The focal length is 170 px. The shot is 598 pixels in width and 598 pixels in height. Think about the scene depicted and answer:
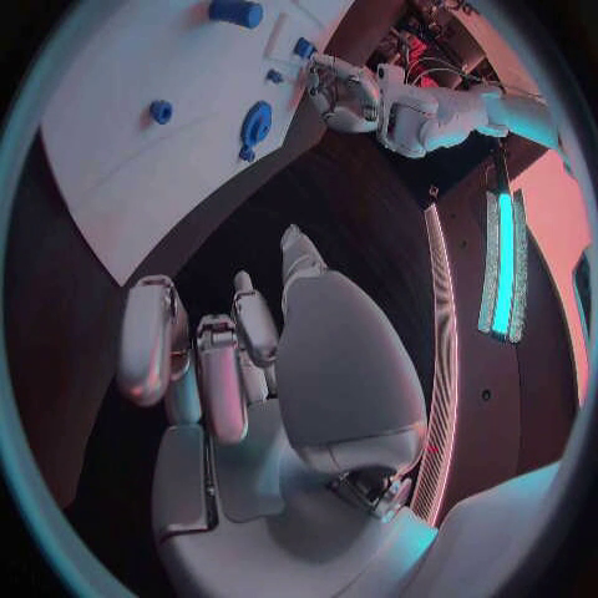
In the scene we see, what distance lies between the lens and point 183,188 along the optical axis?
0.17 meters

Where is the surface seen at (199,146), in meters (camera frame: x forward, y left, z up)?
(0.145, 0.111, 0.140)

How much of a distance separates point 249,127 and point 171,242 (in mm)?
176

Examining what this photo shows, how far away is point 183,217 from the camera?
20.0 cm

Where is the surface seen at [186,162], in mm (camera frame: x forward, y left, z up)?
(142, 123, 122)

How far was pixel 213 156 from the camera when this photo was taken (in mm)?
179

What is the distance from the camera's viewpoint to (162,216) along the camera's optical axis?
0.508ft

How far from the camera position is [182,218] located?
7.85 inches

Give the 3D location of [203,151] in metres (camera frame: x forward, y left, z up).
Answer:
(0.156, 0.112, 0.142)

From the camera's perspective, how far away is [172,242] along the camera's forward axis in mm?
206

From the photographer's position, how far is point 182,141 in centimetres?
11.8

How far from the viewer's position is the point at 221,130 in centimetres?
15.7

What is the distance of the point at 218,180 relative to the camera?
226mm
